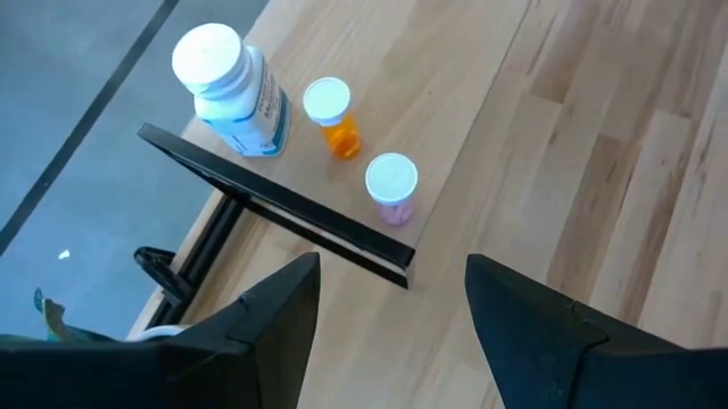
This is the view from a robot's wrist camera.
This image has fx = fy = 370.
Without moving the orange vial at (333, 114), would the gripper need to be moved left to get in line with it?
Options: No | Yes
Yes

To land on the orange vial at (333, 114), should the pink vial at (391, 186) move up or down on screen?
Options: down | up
up

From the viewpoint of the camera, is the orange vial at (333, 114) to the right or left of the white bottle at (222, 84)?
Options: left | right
right

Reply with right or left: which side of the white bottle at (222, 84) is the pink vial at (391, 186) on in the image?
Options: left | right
right

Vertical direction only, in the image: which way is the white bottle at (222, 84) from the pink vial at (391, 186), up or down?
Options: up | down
up

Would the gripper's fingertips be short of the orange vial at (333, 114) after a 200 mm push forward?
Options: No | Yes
No

